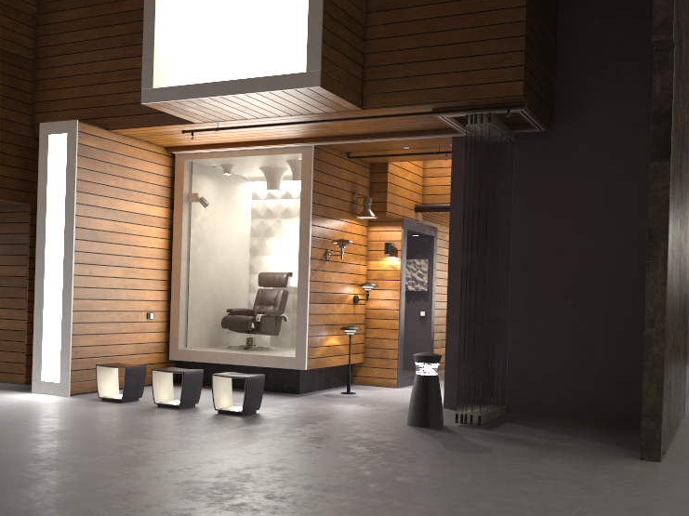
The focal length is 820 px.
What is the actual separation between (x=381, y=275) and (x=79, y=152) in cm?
428

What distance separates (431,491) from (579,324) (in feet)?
13.4

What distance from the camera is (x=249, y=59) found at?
9782mm

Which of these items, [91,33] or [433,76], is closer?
[433,76]

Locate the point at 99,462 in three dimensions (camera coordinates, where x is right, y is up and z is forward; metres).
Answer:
(-1.68, -1.41, 5.57)

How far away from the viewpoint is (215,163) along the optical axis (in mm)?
10876

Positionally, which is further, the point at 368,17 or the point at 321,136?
the point at 321,136

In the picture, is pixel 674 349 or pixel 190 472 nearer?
pixel 190 472

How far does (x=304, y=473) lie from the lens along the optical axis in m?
5.45

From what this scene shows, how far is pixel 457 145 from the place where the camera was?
9285 mm

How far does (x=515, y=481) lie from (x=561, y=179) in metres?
4.20

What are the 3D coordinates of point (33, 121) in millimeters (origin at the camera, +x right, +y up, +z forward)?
(-3830, 1677, 10150)

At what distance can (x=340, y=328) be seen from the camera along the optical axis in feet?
33.7

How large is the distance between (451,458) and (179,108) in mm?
4520

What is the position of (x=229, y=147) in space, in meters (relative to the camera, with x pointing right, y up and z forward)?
(-1.42, 1.36, 10.22)

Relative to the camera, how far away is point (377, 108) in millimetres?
8199

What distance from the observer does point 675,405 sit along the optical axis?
7752mm

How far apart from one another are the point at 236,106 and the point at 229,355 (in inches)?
133

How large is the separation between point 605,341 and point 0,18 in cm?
774

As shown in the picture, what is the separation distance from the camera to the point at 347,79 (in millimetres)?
7946

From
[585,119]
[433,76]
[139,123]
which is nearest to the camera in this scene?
[433,76]

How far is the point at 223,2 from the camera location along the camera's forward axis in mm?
9341

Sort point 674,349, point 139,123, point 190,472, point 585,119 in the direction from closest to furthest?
point 190,472 → point 674,349 → point 585,119 → point 139,123
